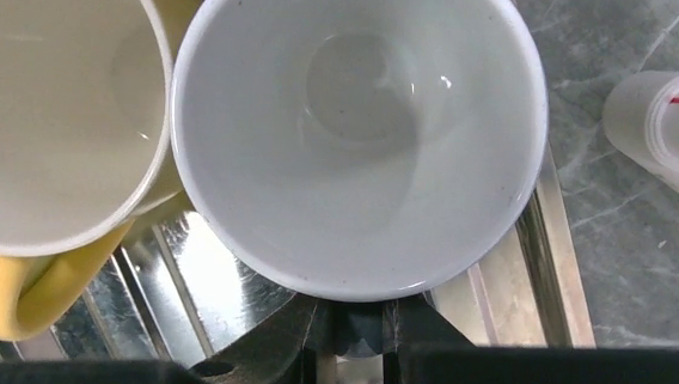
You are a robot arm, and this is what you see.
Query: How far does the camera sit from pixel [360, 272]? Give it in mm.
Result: 109
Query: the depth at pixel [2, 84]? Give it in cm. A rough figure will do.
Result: 15
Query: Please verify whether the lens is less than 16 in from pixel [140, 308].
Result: yes
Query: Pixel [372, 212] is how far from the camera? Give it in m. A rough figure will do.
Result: 0.13
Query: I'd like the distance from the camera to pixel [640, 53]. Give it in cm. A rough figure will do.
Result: 20
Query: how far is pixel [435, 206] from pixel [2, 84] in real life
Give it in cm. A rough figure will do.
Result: 12
